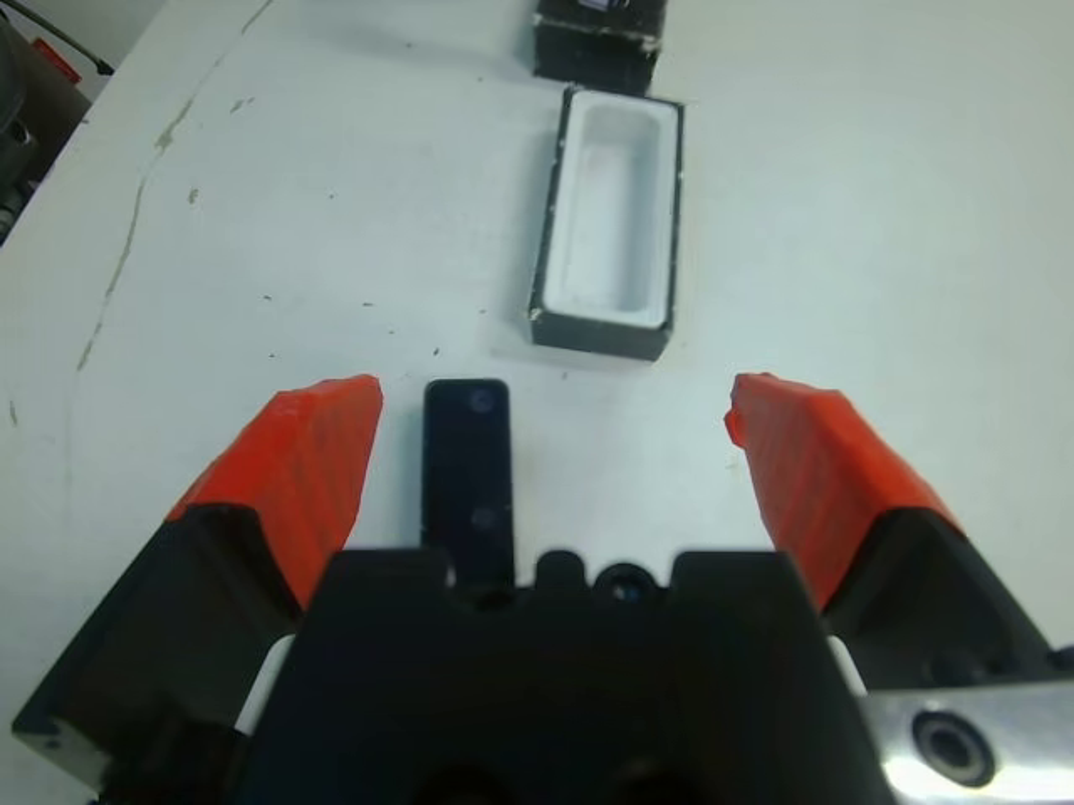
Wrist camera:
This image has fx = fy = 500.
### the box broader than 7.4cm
no

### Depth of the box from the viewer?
18.0cm

